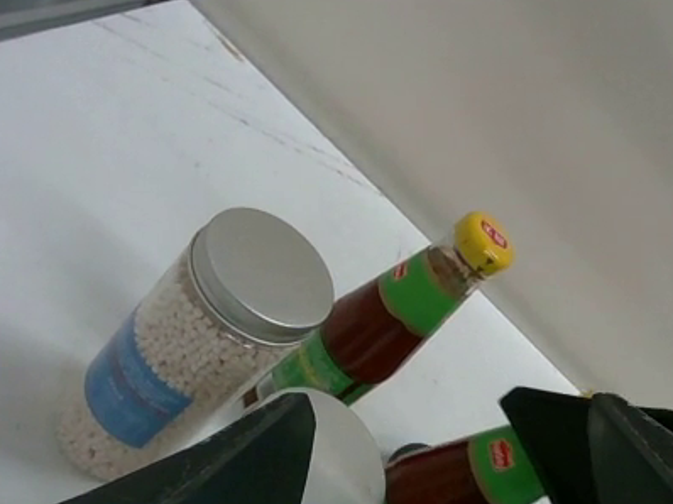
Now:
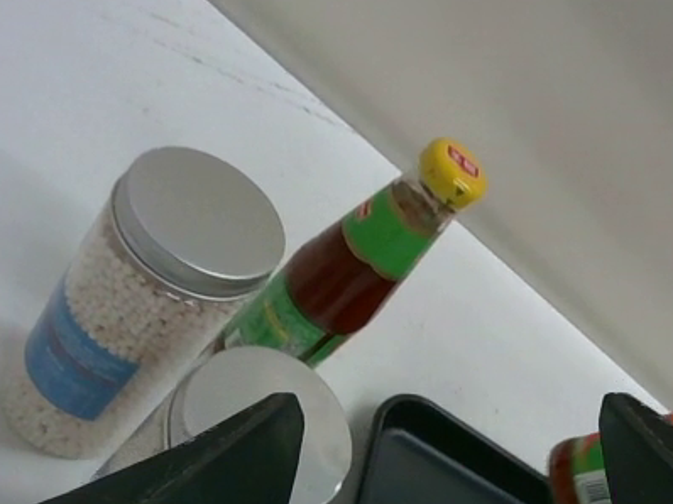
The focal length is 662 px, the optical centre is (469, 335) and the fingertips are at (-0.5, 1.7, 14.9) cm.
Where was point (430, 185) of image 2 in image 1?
[463, 253]
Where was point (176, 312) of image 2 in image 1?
[235, 353]
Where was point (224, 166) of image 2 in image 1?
[286, 227]
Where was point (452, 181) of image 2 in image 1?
[483, 251]
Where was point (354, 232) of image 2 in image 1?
[389, 291]
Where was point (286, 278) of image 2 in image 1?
[322, 329]
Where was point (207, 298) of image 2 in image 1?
[263, 342]
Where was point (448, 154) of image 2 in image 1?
[481, 227]
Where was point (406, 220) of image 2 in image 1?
[439, 283]
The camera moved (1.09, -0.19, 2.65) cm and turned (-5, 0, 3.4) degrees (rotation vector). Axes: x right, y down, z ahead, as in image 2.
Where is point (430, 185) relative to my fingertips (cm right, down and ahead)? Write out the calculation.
In image 1: (463, 253)
Lens distortion: small
Corrected for the turn = (463, 253) rotated by (5, 0, -3.4) degrees = (456, 194)
Disparity in x = 456 - 430 = 26 px
Pixels from centre = 456 - 469 = -13 px
Depth = (focal length × move right - pixels from centre × move ahead) / disparity = (662 × 1.09 - (-13) × 2.65) / 26 = (721.58 - (-34.45)) / 26 = 756.03 / 26 = 29.1 cm
Right of the camera = (x - centre x) × depth / focal length = (430 - 469) × 29.1 / 662 = -1.7 cm
Down from the camera = (y - centre y) × depth / focal length = (185 - 335) × 29.1 / 662 = -6.6 cm
From the fingertips = (right, down, depth) - fingertips = (-1.7, -6.6, 29.1) - (-0.5, 1.7, 14.9) = (-1.2, -8.3, 14.2) cm
If I closed now, would that point be between the fingertips? no
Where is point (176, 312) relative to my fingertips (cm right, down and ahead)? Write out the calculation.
In image 1: (235, 353)
Lens distortion: small
Corrected for the turn = (235, 353) rotated by (5, 0, -3.4) degrees = (235, 309)
Disparity in x = 235 - 176 = 59 px
Pixels from centre = 235 - 469 = -234 px
Depth = (focal length × move right - pixels from centre × move ahead) / disparity = (662 × 1.09 - (-234) × 2.65) / 59 = (721.58 - (-620.1)) / 59 = 1341.68 / 59 = 22.7 cm
Right of the camera = (x - centre x) × depth / focal length = (176 - 469) × 22.7 / 662 = -10.0 cm
Down from the camera = (y - centre y) × depth / focal length = (312 - 335) × 22.7 / 662 = -0.8 cm
From the fingertips = (right, down, depth) - fingertips = (-10.0, -0.8, 22.7) - (-0.5, 1.7, 14.9) = (-9.5, -2.5, 7.8) cm
If I closed now, would that point be between the fingertips? no
